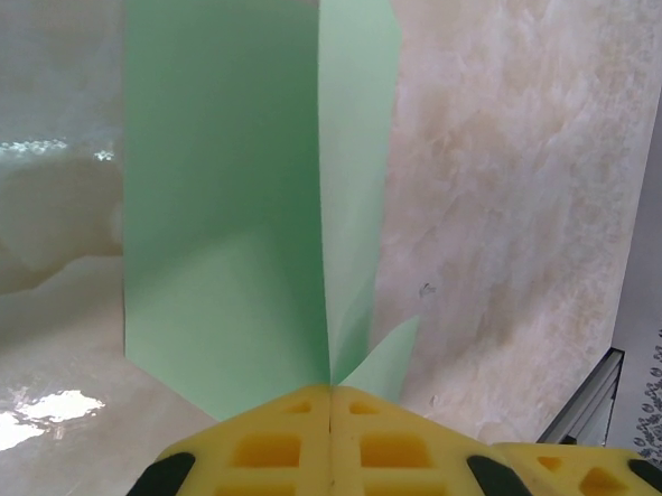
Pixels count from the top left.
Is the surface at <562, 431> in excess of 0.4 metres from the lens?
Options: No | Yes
Yes
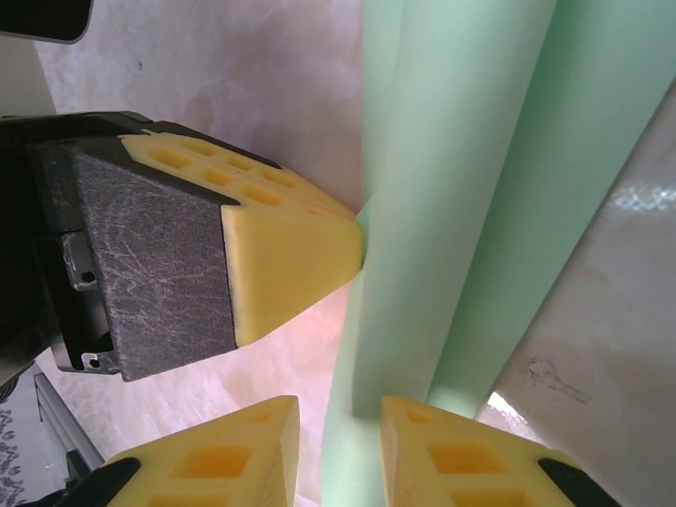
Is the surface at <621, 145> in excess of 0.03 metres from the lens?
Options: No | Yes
Yes
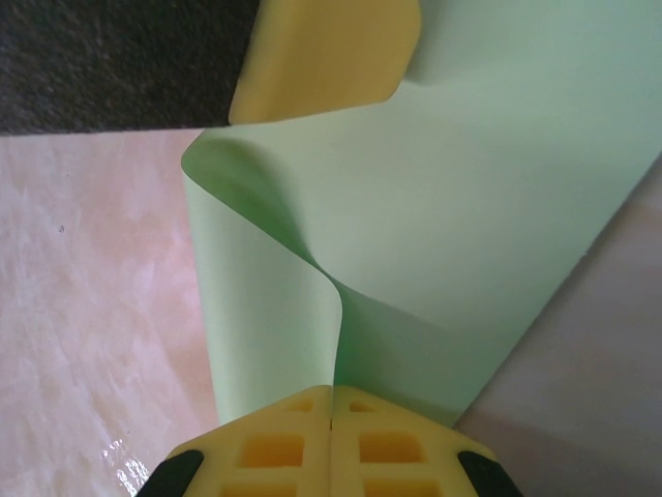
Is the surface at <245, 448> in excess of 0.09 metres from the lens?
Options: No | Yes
No
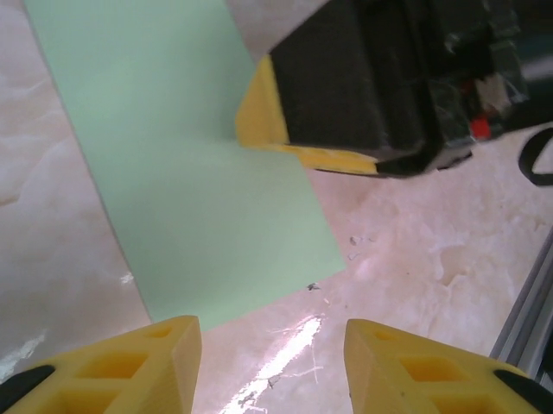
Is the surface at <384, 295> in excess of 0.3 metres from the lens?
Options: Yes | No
No
